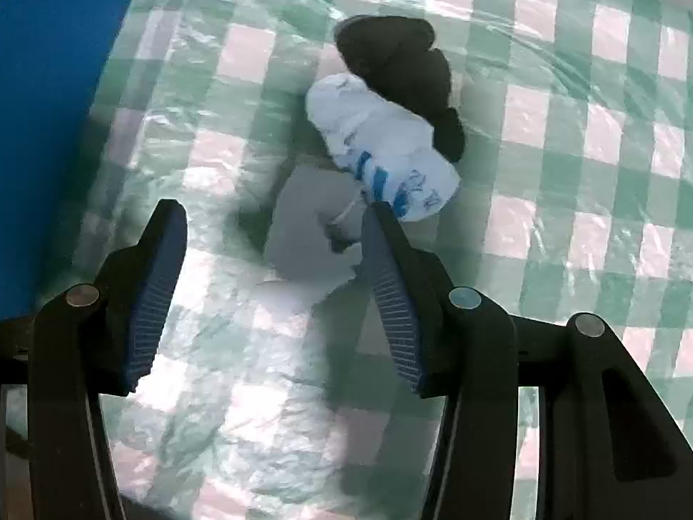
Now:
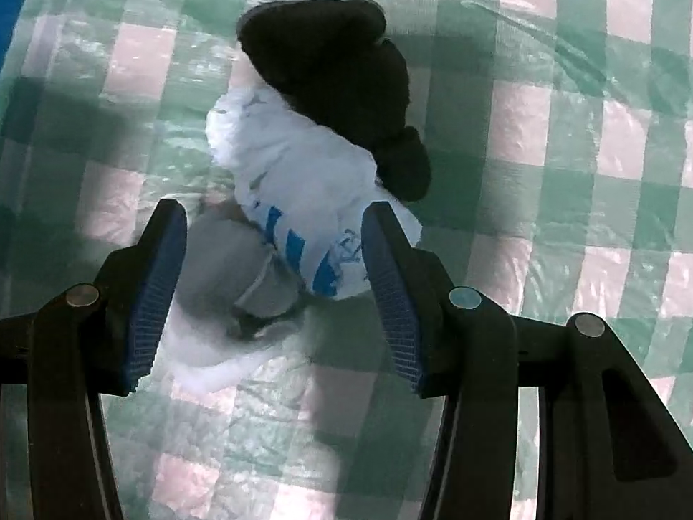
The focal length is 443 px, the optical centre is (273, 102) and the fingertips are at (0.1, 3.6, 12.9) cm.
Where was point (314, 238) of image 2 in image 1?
[393, 174]
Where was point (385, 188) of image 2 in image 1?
[435, 148]
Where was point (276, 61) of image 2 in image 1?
[363, 55]
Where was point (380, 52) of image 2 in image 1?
[433, 55]
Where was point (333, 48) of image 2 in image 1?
[403, 49]
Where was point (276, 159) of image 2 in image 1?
[363, 122]
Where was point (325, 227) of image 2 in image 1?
[400, 167]
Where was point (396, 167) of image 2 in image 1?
[443, 135]
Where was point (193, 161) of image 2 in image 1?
[288, 131]
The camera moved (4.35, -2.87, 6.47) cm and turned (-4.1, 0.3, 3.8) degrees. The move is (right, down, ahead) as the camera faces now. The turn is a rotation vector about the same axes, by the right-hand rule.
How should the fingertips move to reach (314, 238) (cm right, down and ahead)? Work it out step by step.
Same point in image 1: (393, 174)
Lens distortion: small
With the camera's turn undone = (393, 174) rotated by (4.1, -0.3, -3.8) degrees = (393, 134)
Disparity in y = 134 − 238 = -104 px
Pixels from centre = 134 − 102 = 32 px
Depth = (focal length × move down − pixels from centre × move ahead) ÷ disparity = (443 × (-2.87) − 32 × 6.47) ÷ (-104) = (-1271.41 − 207.04) ÷ (-104) = -1478.45 ÷ (-104) = 14.2 cm
Right of the camera ≈ 1.4 cm
Down from the camera ≈ 4.5 cm
From the fingertips = (right, down, depth) − fingertips = (1.4, 4.5, 14.2) − (0.1, 3.6, 12.9) = (1.3, 0.9, 1.3) cm
Is that point where the fingertips would close? maybe
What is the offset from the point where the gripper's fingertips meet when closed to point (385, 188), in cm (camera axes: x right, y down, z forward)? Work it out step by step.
Same point in image 1: (435, 148)
Lens distortion: small
With the camera's turn undone = (435, 148) rotated by (4.1, -0.3, -3.8) degrees = (433, 105)
Disparity in y = 105 − 188 = -83 px
Pixels from centre = 105 − 102 = 3 px
Depth = (focal length × move down − pixels from centre × move ahead) ÷ disparity = (443 × (-2.87) − 3 × 6.47) ÷ (-83) = (-1271.41 − 19.41) ÷ (-83) = -1290.82 ÷ (-83) = 15.6 cm
Right of the camera ≈ 4.1 cm
Down from the camera ≈ 3.1 cm
From the fingertips = (right, down, depth) − fingertips = (4.1, 3.1, 15.6) − (0.1, 3.6, 12.9) = (4.0, -0.5, 2.7) cm
Is that point where the fingertips would close? no
